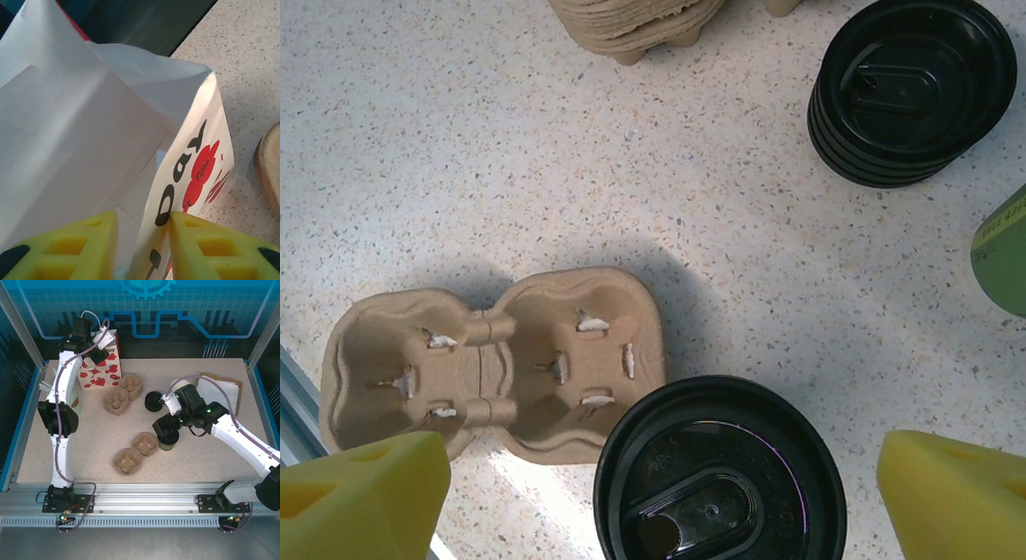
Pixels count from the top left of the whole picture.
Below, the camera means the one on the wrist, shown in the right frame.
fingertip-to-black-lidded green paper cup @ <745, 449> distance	0.070 meters.
